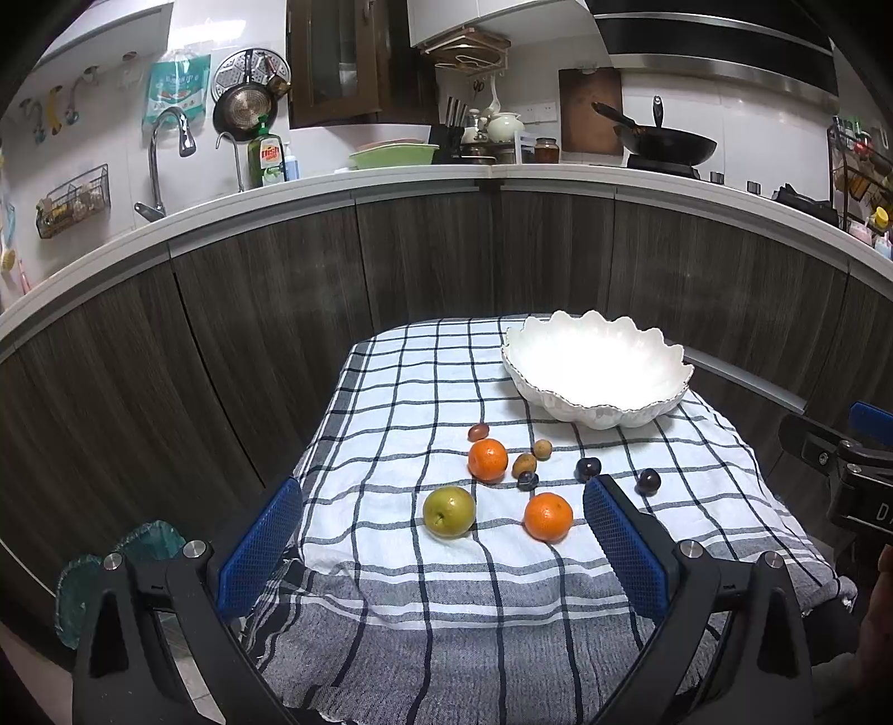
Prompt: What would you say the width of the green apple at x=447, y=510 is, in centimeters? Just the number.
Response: 4.6

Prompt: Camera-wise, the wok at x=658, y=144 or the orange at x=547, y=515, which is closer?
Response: orange

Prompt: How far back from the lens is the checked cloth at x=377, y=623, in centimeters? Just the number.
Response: 22.2

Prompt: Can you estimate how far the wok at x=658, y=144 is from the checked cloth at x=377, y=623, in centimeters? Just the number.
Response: 110.1

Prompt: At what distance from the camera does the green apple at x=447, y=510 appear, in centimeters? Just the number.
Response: 28.0

